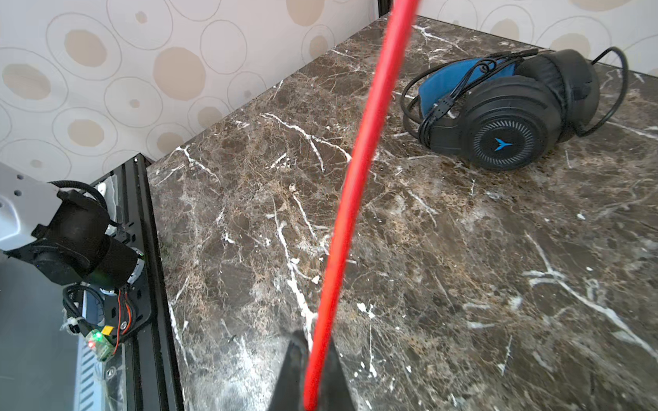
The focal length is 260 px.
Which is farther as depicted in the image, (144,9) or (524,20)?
(524,20)

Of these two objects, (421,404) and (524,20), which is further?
(524,20)

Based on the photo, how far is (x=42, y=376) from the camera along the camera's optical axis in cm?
33.6

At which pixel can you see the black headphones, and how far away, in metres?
(504, 125), 0.291 metres

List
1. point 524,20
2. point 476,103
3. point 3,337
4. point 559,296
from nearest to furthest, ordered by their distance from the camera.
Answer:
point 559,296 → point 476,103 → point 3,337 → point 524,20

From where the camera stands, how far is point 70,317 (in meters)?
0.36

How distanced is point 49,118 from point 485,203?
755mm

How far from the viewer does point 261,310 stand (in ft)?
1.06

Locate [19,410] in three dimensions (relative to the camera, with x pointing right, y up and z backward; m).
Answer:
(-0.398, -0.245, -0.319)

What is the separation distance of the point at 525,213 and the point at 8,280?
0.83 m

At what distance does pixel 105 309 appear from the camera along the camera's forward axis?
0.36 meters

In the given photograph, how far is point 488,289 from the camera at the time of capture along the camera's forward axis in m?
0.28

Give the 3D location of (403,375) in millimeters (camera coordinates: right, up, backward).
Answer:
(68, -150, -259)

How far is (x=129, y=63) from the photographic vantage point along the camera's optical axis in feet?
1.58

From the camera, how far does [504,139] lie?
30.0 cm

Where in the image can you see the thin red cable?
(363, 156)

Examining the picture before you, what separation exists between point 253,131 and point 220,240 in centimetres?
23.4

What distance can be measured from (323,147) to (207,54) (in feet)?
1.16

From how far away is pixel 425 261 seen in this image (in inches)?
12.21
